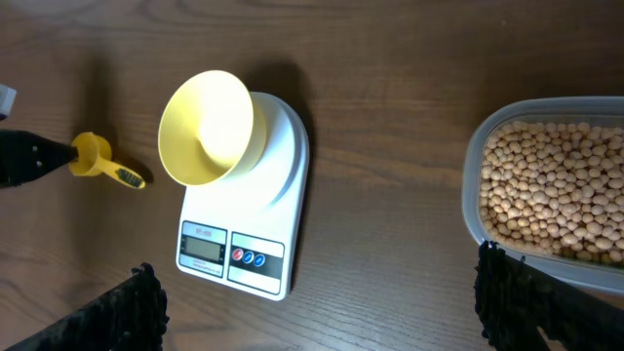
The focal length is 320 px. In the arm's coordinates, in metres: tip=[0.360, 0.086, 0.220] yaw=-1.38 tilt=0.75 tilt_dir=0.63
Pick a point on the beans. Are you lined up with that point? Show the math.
Beans: at (550, 185)
Where the gripper would land if it went straight down: (399, 262)
Error right in the image ≈ 0.114 m
Error up in the image ≈ 0.055 m
Image right, in the arm's axes = (cos(yaw), sin(yaw)) = (cos(-1.38), sin(-1.38)) = (0.190, -0.982)
Image up, in the arm's axes = (-sin(yaw), cos(yaw)) = (0.982, 0.190)
Move = error right × image right + error up × image up = 0.114 × (0.190, -0.982) + 0.055 × (0.982, 0.190) = (0.076, -0.101) m
Target = tip + move = (0.360, 0.086) + (0.076, -0.101) = (0.436, -0.015) m
Distance to move = √(0.076² + (-0.101)²) = 0.126 m
Lined up (within 0.02 m)? 0.126 ≥ 0.02, so no
